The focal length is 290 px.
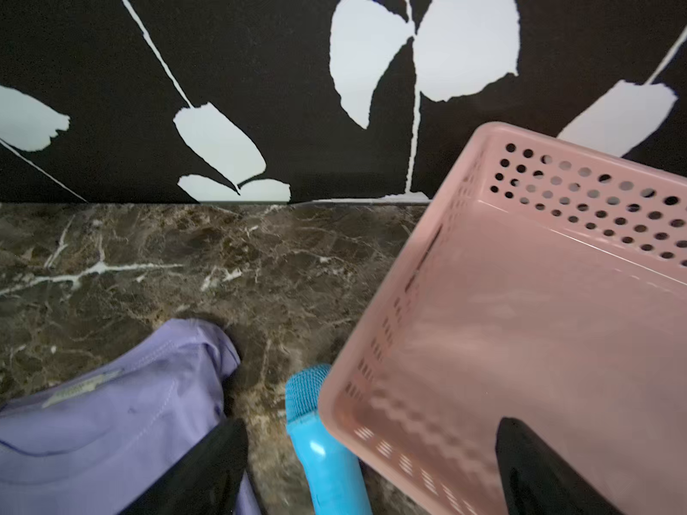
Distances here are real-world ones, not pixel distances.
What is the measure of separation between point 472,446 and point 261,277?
231 mm

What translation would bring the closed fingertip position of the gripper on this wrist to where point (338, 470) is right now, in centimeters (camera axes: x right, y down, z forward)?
(-1.1, 7.3, 8.7)

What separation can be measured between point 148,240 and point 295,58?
257mm

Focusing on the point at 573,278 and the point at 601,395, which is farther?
the point at 573,278

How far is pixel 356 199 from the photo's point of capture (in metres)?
0.342

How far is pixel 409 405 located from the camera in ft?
0.716

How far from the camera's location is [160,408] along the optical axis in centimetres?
24.3

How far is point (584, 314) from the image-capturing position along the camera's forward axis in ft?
0.733

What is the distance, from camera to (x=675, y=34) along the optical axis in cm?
17.2

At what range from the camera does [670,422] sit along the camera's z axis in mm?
182

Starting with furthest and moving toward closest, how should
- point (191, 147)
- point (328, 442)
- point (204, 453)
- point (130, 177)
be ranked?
point (130, 177) > point (191, 147) > point (328, 442) > point (204, 453)

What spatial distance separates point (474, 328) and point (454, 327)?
0.017 m

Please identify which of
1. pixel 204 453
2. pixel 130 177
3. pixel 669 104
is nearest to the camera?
pixel 204 453

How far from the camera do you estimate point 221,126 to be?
0.290 meters

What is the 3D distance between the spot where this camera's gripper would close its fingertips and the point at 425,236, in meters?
0.134

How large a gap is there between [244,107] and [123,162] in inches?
7.11

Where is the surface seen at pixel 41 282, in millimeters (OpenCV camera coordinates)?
(-333, 26, 349)

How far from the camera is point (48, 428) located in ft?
0.823

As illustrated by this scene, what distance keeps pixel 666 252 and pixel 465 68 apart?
212 mm

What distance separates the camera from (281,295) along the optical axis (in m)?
0.289

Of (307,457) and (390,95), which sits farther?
(390,95)

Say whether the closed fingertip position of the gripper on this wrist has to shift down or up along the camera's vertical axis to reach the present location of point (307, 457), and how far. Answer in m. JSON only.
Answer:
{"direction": "down", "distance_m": 0.066}

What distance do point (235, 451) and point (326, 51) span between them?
0.778 feet

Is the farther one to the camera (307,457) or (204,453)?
(307,457)

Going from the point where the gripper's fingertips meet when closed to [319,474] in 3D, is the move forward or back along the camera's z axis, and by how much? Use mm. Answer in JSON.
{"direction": "forward", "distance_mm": 87}

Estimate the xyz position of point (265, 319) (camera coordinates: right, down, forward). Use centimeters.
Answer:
(-7.2, 5.5, 28.0)

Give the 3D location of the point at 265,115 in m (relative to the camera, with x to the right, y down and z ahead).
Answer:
(-0.069, -0.120, 0.272)
